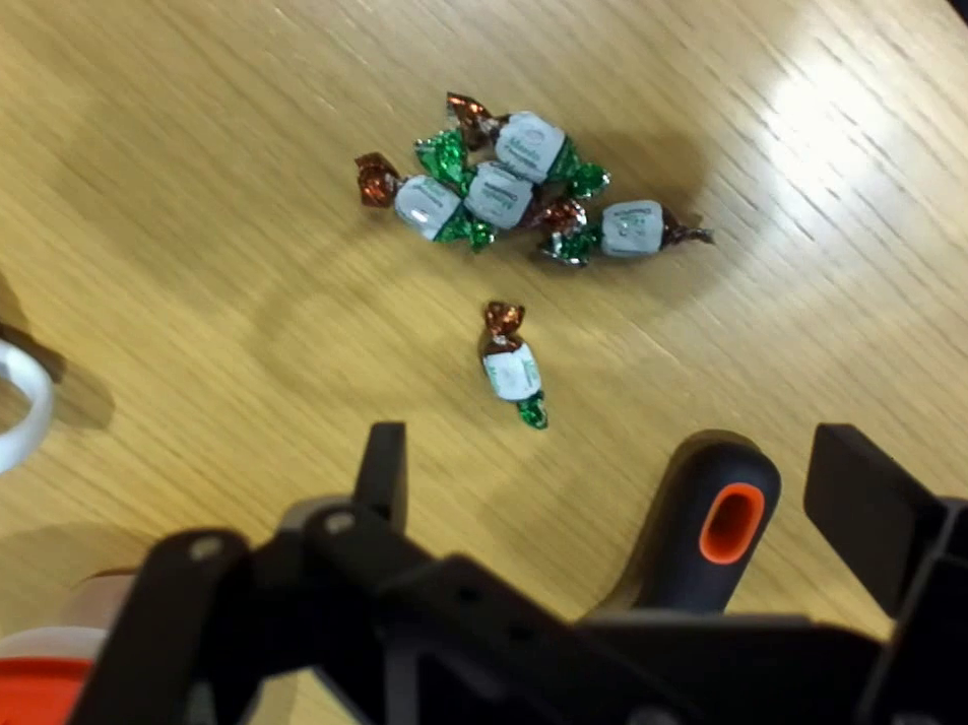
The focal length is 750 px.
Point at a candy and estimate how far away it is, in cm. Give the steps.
Pixel: (507, 353)
Opposite edges: (486, 372), (535, 361)
Size in pixels = √((535 − 486)² + (372 − 361)²) = 50 px
Real size ≈ 2.0 cm
Distance = focal length × real size ÷ size in pixels = 750 × 2.0 ÷ 50 = 30.0 cm
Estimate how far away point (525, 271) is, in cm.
29.0
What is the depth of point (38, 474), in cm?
35.4
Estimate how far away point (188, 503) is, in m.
0.354
